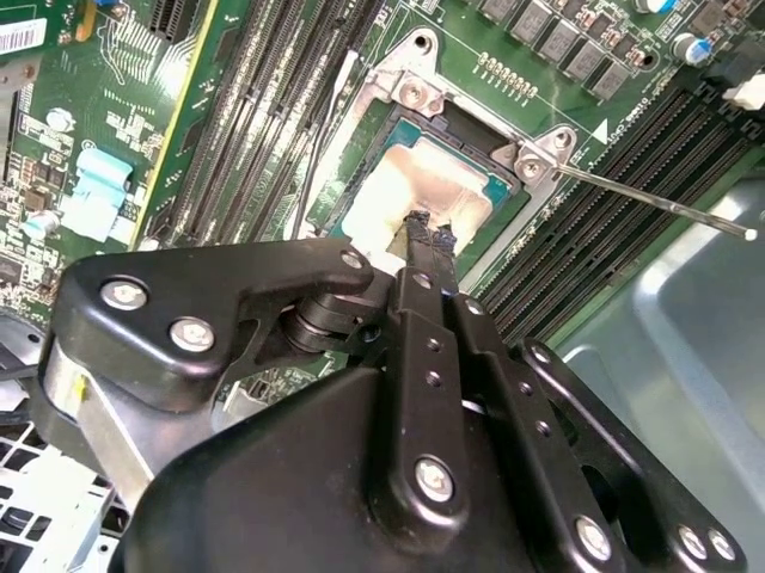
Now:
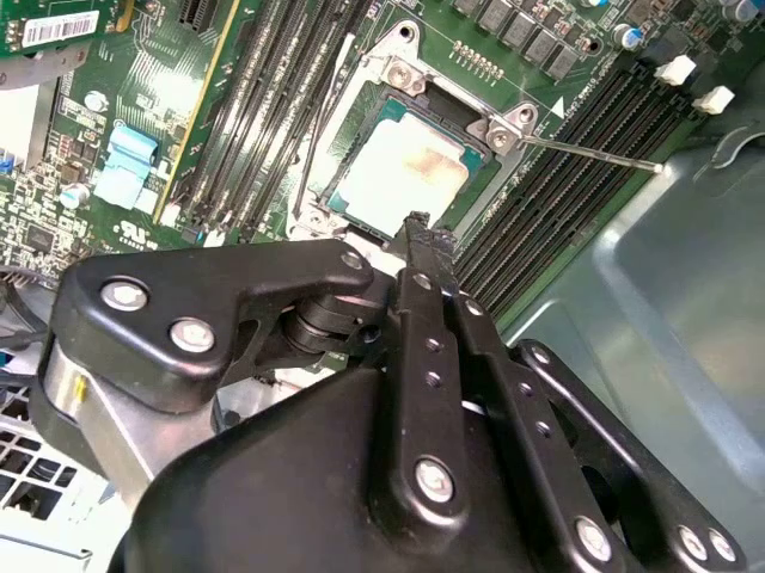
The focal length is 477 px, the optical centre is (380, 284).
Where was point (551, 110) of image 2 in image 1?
[592, 134]
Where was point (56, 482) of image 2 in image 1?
[27, 535]
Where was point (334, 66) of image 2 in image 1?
[335, 82]
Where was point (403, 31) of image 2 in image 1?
[418, 41]
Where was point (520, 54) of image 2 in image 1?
[558, 69]
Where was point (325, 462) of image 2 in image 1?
on the gripper
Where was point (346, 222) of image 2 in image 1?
hidden
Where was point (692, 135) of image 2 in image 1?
[759, 164]
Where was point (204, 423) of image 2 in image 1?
on the gripper
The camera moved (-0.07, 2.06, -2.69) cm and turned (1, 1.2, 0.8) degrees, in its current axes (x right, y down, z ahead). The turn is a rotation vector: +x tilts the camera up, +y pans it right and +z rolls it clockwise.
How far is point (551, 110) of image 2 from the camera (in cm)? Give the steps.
Same point in image 1: (592, 134)
Lens distortion: small
Corrected for the turn = (592, 134) rotated by (-1, -1.2, -0.8) degrees = (577, 142)
Disparity in y = 142 - 110 = 32 px
Pixels from centre = 142 - 284 = -142 px
Depth = (focal length * move down - pixels from centre * move ahead) / disparity = (477 * 2.06 - (-142) * (-2.69)) / 32 = (982.62 - 381.98) / 32 = 600.64 / 32 = 18.8 cm
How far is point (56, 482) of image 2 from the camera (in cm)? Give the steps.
Same point in image 1: (27, 535)
Lens distortion: small
Corrected for the turn = (27, 535) rotated by (-1, -1.2, -0.8) degrees = (11, 555)
Disparity in y = 555 - 482 = 73 px
Pixels from centre = 555 - 284 = 271 px
Depth = (focal length * move down - pixels from centre * move ahead) / disparity = (477 * 2.06 - 271 * (-2.69)) / 73 = (982.62 - (-728.99)) / 73 = 1711.61 / 73 = 23.4 cm
